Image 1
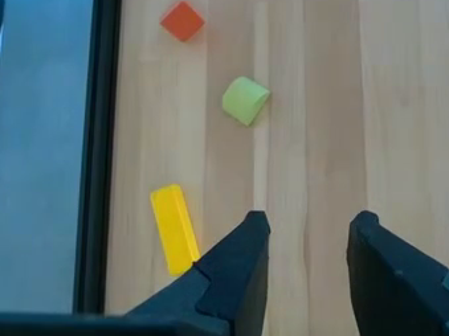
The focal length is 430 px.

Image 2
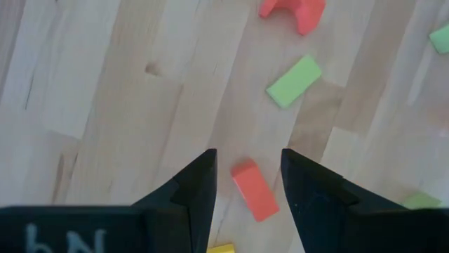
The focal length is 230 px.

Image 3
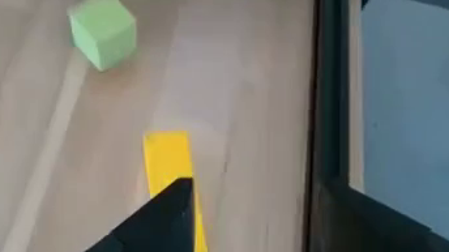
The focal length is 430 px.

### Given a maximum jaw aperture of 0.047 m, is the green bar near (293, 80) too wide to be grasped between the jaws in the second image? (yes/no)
No.

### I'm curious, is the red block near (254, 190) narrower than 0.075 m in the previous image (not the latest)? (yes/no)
Yes.

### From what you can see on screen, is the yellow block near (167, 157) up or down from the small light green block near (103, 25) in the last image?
Down.

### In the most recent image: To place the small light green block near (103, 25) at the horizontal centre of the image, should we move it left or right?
Right.

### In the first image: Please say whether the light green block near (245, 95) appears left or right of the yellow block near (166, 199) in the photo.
Right.

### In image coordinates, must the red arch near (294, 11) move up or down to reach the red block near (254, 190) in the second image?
Down.

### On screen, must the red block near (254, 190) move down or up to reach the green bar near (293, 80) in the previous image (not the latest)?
Up.

